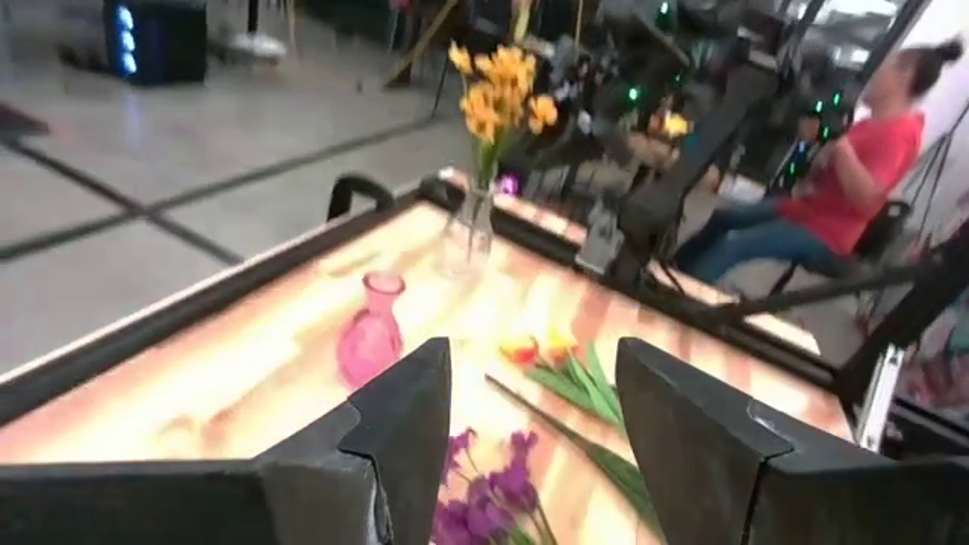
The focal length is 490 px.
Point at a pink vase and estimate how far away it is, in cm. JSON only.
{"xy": [371, 342], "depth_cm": 43.6}
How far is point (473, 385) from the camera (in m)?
0.514
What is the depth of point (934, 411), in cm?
73.9
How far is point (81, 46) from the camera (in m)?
2.872
